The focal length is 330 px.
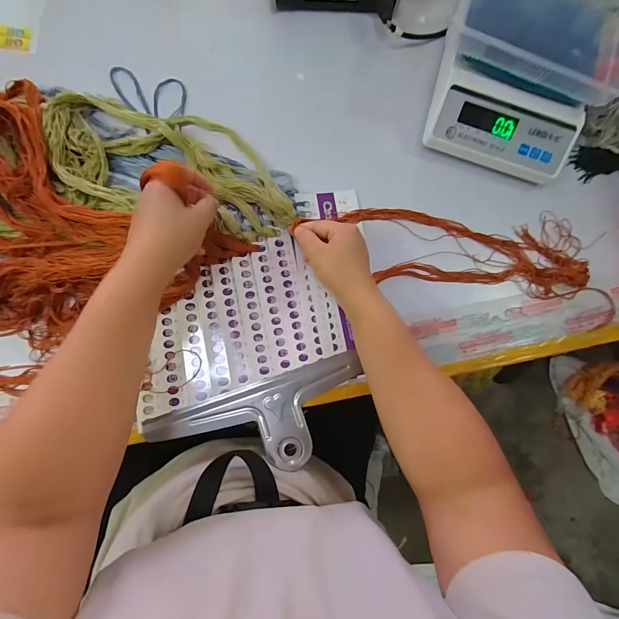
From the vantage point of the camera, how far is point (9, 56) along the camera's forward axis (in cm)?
42.2

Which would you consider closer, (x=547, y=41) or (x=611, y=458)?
(x=547, y=41)

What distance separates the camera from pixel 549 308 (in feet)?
1.47

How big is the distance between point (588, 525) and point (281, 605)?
1.28m

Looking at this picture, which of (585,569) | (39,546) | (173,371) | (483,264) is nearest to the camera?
(39,546)

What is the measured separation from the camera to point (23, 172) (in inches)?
14.63

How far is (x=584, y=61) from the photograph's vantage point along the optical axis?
425 millimetres

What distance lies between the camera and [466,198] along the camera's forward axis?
476 mm

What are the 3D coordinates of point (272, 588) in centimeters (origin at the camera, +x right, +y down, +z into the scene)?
(-2.4, 18.1, 21.5)

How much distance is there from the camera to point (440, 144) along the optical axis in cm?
45.0

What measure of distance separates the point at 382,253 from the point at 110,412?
353 millimetres

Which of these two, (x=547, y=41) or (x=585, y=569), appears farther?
(x=585, y=569)

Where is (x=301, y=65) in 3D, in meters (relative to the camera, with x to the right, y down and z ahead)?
(-0.011, -0.346, 0.467)

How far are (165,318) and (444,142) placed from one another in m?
0.43

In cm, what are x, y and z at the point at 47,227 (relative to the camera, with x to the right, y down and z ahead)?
(-30.3, -9.4, 37.8)

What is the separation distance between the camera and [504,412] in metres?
1.00

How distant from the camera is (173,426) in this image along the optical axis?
1.237 feet

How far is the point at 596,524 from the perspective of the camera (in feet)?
3.33

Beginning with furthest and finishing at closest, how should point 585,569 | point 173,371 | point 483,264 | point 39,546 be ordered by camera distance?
point 585,569
point 483,264
point 173,371
point 39,546

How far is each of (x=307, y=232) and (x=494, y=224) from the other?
11.22 inches

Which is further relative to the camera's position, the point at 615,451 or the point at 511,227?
the point at 615,451

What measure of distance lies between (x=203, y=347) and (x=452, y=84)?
1.494 ft

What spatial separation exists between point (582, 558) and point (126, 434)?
1.37 metres
